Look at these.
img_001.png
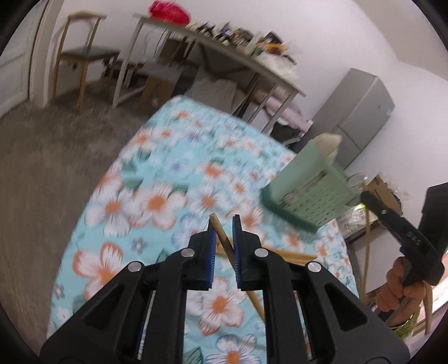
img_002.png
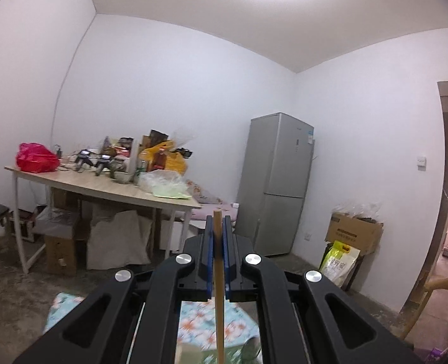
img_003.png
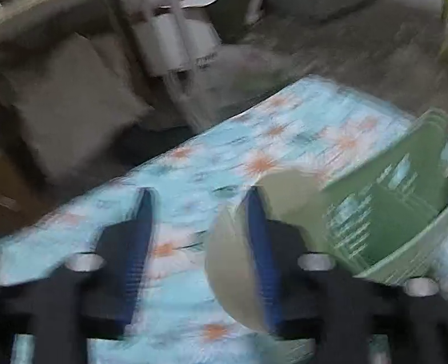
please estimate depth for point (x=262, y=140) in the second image 220.6cm
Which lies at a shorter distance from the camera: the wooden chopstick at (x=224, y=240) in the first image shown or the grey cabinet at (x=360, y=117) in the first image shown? the wooden chopstick
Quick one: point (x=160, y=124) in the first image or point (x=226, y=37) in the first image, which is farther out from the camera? point (x=226, y=37) in the first image
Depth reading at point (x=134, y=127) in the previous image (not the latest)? 198.5cm
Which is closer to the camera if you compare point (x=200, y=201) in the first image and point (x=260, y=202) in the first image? point (x=200, y=201) in the first image
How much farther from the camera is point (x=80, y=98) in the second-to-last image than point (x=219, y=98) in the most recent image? 27.6cm
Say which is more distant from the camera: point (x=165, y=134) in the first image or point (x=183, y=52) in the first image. point (x=183, y=52) in the first image
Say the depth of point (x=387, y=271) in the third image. 17.2cm
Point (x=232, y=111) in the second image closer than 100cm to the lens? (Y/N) N
